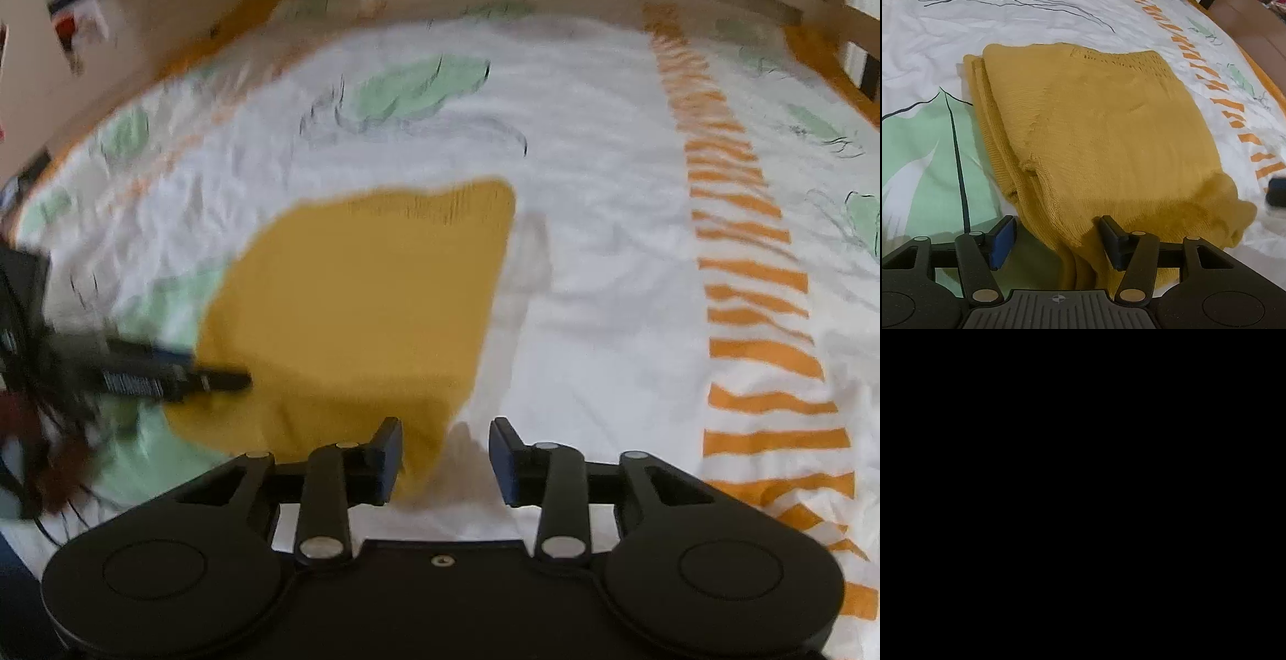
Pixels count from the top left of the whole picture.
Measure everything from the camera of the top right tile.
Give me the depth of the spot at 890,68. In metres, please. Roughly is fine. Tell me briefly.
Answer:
Somewhere near 0.15m.
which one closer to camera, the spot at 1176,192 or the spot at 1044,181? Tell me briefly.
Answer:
The spot at 1044,181.
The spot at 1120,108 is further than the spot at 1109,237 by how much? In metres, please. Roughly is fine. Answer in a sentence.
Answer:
That's about 0.07m.
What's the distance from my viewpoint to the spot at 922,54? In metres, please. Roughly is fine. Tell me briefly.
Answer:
0.18m.
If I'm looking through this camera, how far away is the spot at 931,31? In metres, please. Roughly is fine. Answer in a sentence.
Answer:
It's 0.20m away.
